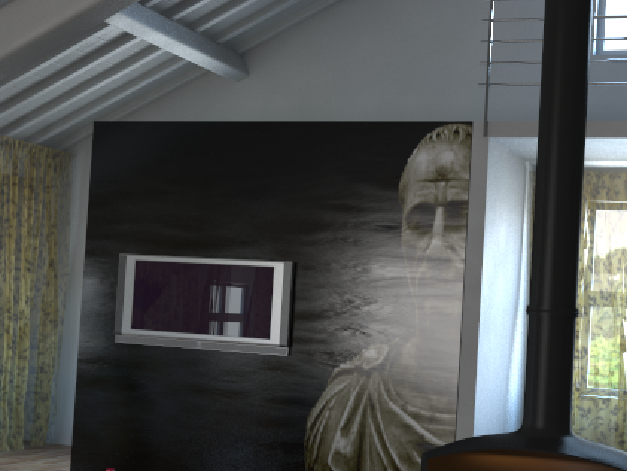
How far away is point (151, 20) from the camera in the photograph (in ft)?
31.0

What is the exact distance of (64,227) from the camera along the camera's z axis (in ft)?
60.8

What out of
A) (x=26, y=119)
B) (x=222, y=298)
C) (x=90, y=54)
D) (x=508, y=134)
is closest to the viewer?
(x=508, y=134)

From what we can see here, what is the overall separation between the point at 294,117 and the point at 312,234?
2.16 metres

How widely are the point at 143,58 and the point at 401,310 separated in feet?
10.3

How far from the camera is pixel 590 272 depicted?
14.9 meters

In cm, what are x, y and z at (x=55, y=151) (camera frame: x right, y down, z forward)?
(-365, -119, 1851)

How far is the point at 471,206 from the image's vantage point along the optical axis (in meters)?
8.67

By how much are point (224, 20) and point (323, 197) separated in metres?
2.18

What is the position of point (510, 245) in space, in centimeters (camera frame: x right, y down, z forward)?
(137, 7, 940)

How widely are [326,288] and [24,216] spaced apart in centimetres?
1325

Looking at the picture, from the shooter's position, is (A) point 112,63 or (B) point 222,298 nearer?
(B) point 222,298

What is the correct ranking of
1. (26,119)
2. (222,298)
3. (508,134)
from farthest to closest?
(26,119) → (222,298) → (508,134)

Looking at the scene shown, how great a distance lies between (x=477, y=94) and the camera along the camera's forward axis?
34.3 ft

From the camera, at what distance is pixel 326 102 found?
10.9m

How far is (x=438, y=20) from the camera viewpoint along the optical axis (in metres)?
10.6

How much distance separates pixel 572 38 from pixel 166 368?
4187mm

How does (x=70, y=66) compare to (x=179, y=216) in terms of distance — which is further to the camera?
(x=70, y=66)

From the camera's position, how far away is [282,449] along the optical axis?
9.00 meters

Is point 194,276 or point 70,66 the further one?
point 70,66

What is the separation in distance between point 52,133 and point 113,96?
0.67 metres

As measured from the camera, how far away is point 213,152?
9.34m

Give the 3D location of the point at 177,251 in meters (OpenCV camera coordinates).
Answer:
(-0.97, 0.11, 9.37)
